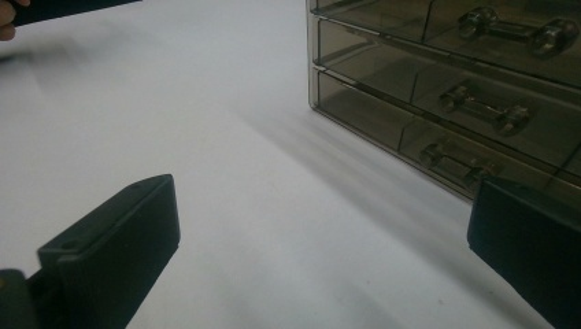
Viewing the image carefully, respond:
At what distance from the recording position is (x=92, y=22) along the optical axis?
45.2cm

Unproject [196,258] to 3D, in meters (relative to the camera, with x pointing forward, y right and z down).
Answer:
(0.144, -0.045, 0.045)

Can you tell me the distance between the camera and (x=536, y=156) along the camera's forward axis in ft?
0.408

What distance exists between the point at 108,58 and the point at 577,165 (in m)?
0.409

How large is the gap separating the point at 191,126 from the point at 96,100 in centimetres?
11.1

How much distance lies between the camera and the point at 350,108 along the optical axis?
0.654ft

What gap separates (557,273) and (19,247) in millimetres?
219

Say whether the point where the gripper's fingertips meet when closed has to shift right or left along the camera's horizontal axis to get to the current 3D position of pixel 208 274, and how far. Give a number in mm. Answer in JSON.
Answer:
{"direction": "left", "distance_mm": 46}

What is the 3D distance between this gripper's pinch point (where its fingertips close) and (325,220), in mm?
50

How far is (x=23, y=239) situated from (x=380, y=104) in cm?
21.1

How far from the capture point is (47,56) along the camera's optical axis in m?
0.352

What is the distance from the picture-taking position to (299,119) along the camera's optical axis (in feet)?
0.736

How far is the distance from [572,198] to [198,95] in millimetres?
254

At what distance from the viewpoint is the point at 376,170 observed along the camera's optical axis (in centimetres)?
18.0

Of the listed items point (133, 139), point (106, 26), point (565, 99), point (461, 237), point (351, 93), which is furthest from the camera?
point (106, 26)

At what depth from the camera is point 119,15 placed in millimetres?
469

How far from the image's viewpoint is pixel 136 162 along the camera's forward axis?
199 millimetres

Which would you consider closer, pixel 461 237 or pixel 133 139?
pixel 461 237

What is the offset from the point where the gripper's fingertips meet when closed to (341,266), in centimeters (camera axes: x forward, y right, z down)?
(2.4, 1.5, 4.0)

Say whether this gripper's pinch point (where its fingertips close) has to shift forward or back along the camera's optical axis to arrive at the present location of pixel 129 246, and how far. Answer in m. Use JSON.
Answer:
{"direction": "back", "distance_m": 0.047}

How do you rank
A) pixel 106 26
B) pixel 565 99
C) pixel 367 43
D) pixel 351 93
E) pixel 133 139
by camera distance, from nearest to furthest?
pixel 565 99 < pixel 367 43 < pixel 351 93 < pixel 133 139 < pixel 106 26

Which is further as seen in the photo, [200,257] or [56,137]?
[56,137]

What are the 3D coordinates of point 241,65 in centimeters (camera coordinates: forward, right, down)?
(30.4, -4.9, -10.1)

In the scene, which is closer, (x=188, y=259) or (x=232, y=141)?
(x=188, y=259)

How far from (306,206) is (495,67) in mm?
106

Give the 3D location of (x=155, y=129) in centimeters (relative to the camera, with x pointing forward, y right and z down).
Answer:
(22.7, -10.3, -2.7)

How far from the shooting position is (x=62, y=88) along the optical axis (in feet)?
0.947
